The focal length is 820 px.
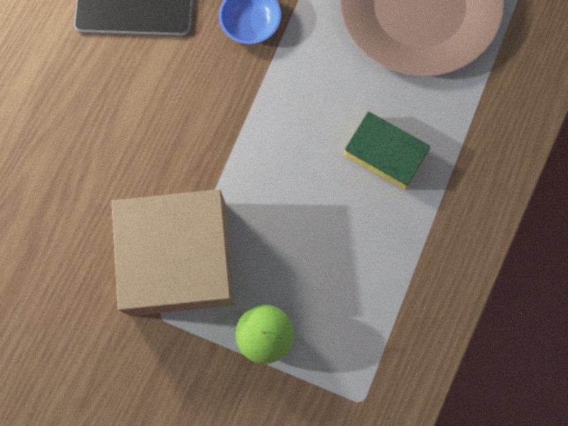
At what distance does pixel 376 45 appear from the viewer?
101.6 cm

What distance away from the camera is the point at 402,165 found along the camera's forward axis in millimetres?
969

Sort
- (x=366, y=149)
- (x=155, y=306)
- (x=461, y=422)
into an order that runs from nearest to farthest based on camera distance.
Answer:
(x=155, y=306), (x=366, y=149), (x=461, y=422)

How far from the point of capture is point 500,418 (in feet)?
5.184

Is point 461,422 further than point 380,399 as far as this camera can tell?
Yes

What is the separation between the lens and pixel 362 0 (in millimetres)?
1033

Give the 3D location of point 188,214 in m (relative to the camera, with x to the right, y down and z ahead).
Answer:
(-0.107, 0.002, 0.915)

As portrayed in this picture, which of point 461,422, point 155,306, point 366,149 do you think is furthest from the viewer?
point 461,422

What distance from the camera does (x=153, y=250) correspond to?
907 millimetres

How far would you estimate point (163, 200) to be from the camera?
0.919m

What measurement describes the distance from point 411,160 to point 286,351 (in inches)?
10.57

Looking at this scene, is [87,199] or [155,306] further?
[87,199]

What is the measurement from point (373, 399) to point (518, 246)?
0.819 metres

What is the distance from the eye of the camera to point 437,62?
100.9cm

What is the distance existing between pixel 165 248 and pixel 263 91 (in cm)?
24.6

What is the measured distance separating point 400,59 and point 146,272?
40.6 centimetres

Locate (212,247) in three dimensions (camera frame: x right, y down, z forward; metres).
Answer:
(-0.079, 0.038, 0.907)

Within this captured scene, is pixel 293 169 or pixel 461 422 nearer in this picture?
pixel 293 169

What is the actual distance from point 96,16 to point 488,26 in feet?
1.621

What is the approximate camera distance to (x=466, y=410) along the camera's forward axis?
1.585m

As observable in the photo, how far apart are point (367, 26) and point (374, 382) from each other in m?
0.437

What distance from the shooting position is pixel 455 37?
1.024 metres

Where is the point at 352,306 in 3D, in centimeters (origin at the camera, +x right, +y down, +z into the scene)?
(8.0, 11.0, 96.0)
